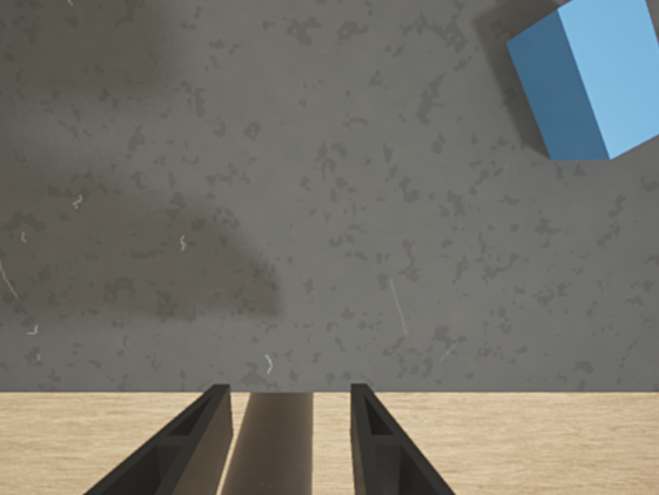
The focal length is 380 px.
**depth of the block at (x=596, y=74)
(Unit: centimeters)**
12.0

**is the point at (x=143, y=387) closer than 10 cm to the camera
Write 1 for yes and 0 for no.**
0

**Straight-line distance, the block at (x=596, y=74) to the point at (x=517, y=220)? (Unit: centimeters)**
5.9

